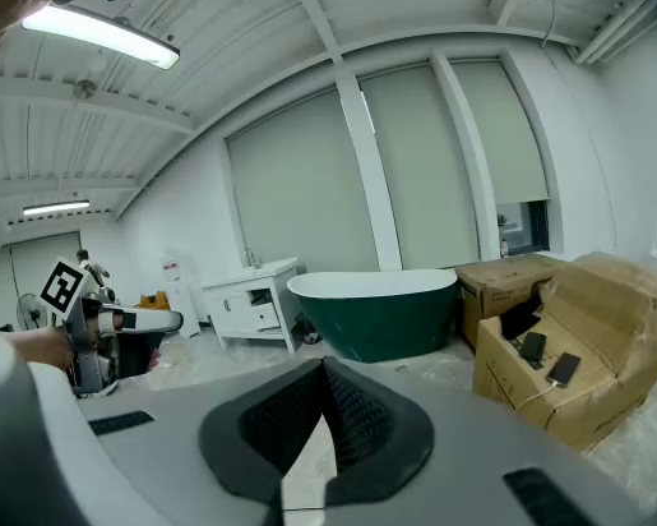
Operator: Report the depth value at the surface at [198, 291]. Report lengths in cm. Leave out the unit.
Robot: 251
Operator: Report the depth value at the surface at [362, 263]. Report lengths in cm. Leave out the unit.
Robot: 191
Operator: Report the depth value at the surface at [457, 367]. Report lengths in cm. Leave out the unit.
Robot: 102
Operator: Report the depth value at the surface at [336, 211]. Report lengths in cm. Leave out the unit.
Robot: 187
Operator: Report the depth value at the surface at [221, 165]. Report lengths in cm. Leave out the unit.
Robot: 199
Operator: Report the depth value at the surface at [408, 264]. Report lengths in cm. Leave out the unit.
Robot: 176
